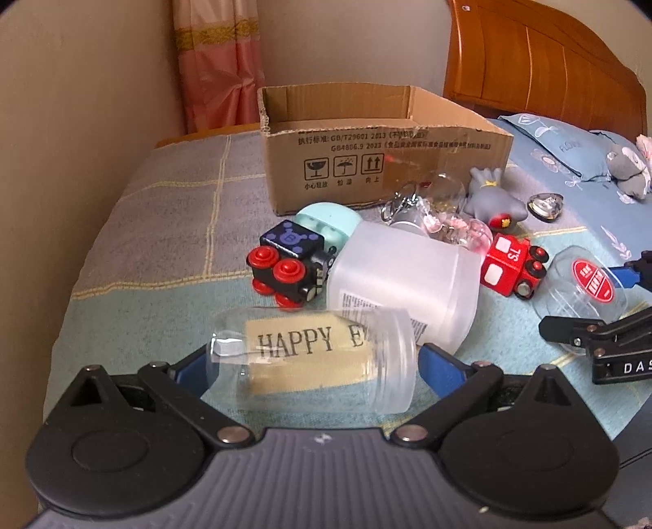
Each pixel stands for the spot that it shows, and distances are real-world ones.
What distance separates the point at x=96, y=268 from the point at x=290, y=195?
7.3 in
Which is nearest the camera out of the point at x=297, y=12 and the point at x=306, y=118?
the point at x=306, y=118
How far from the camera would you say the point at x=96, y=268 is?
8.4 in
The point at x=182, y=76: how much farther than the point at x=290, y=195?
14.7 in
